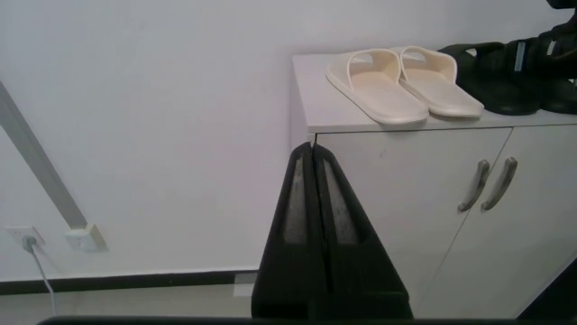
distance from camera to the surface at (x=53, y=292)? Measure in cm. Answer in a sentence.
It's 84.1 cm away.

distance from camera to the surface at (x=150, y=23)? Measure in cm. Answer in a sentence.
It's 46.4 cm away.

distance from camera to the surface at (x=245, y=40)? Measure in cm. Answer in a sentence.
It's 49.0 cm away.

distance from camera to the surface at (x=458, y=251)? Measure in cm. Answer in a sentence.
It's 45.8 cm away.

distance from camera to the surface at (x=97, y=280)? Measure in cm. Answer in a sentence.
It's 82.6 cm away.

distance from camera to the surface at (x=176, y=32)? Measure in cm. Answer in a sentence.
It's 47.4 cm away.

